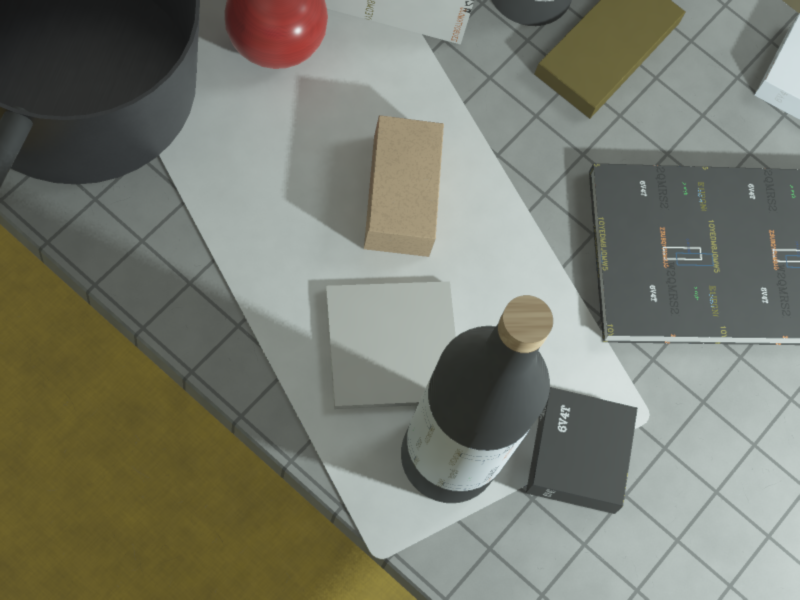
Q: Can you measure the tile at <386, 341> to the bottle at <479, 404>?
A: 0.8 ft or so.
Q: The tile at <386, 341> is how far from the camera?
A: Roughly 3.9 ft from the viewpoint.
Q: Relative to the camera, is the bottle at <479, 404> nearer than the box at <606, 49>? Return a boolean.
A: True
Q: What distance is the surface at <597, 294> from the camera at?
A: It's roughly 4.0 ft from the lens.
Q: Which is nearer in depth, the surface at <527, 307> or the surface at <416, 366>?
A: The surface at <527, 307> is the nearer one.
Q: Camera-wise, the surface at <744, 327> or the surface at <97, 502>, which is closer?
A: Pretty sure it's the surface at <744, 327>.
